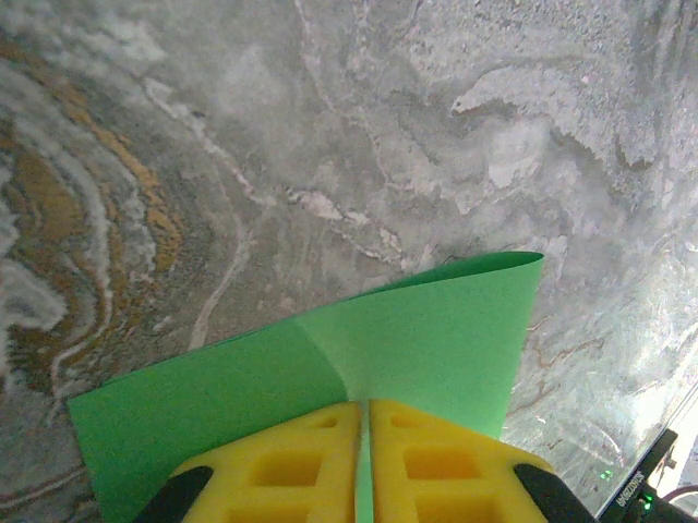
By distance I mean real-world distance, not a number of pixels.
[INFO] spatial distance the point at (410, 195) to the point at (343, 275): 2.0 centimetres
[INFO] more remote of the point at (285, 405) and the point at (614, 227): The point at (614, 227)
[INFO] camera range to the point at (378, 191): 7.7 centimetres
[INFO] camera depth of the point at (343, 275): 7.8 centimetres
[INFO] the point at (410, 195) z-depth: 8.2 centimetres
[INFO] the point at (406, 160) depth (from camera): 7.9 centimetres
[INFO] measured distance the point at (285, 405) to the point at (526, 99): 8.3 centimetres
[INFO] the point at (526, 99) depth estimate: 9.6 centimetres
